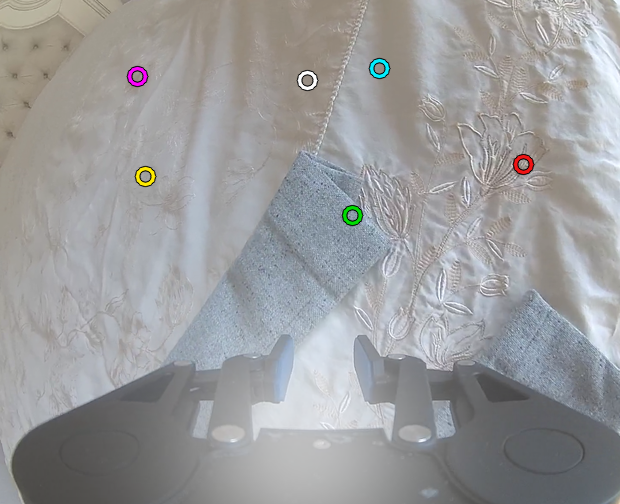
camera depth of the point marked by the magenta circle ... 45.6 cm
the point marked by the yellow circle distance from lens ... 35.1 cm
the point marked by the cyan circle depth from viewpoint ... 20.3 cm
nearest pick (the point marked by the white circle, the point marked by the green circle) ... The point marked by the green circle
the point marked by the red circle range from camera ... 16.0 cm
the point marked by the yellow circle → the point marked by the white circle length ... 23.7 cm
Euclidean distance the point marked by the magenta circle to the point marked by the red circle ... 60.3 cm
